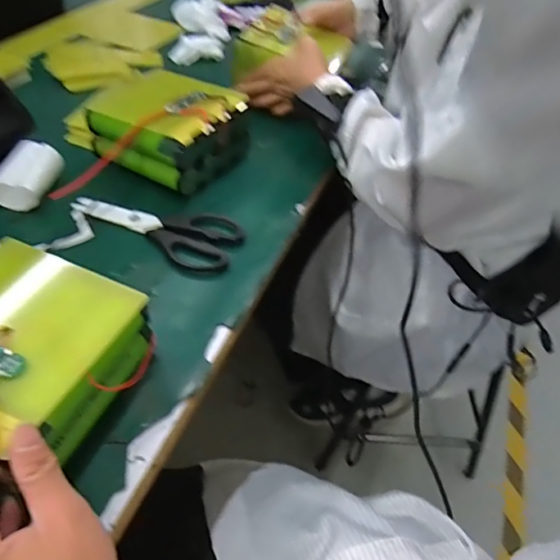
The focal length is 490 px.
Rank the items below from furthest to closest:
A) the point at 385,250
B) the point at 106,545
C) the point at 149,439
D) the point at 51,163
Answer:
the point at 385,250
the point at 51,163
the point at 149,439
the point at 106,545

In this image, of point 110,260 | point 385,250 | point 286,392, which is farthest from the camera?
point 286,392

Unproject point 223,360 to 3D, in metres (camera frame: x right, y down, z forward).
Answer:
(-0.050, 0.071, 0.428)

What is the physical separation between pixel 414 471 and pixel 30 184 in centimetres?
98.4

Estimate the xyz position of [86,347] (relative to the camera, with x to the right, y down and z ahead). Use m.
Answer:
(-0.138, 0.048, 0.346)

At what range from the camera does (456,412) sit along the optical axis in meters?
1.104

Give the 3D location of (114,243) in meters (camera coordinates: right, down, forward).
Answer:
(-0.173, -0.038, 0.506)

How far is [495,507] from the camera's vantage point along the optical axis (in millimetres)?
1097

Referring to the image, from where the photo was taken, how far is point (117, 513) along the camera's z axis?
0.330 m

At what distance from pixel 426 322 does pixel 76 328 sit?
1.711 feet

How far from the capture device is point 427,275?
2.270 feet

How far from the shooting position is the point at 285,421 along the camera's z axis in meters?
1.090

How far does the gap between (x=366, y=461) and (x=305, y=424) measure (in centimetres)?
19.7

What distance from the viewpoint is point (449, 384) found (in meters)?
1.093

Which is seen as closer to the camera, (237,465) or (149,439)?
(149,439)

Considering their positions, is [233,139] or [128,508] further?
[233,139]

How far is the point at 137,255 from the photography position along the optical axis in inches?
19.65

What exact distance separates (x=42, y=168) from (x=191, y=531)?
42.0cm

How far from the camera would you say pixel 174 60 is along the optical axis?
0.809 metres

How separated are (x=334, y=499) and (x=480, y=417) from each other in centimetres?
67.7

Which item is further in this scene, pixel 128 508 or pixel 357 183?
pixel 357 183

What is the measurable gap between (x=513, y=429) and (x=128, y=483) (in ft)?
3.528

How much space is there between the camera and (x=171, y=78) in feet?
2.077
